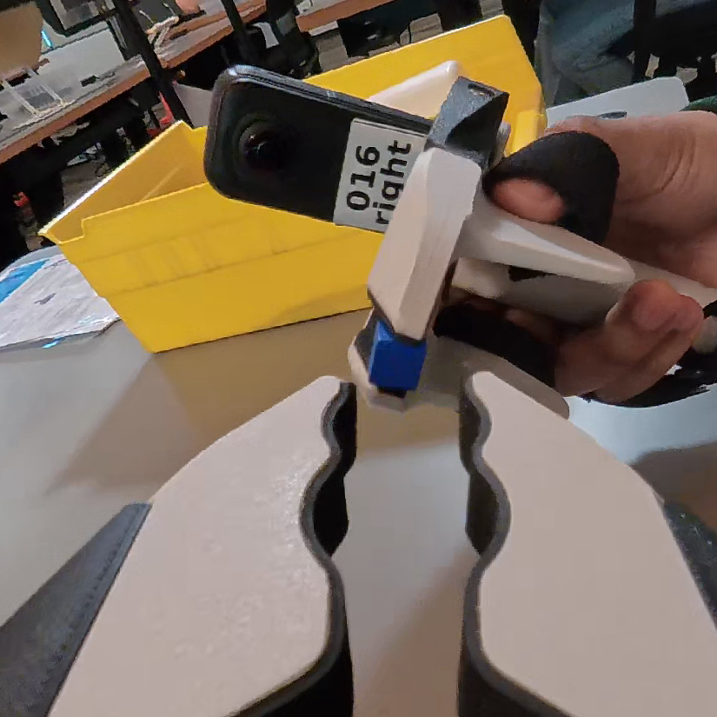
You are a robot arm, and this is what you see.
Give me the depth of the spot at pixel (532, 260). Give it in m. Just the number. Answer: 0.160
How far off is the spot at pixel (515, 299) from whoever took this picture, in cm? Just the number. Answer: 21.8
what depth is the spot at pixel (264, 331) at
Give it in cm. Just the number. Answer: 47.7
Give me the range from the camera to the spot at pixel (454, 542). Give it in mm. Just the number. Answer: 257
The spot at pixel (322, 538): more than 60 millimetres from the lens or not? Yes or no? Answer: yes
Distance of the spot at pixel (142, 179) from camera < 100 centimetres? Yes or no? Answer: yes
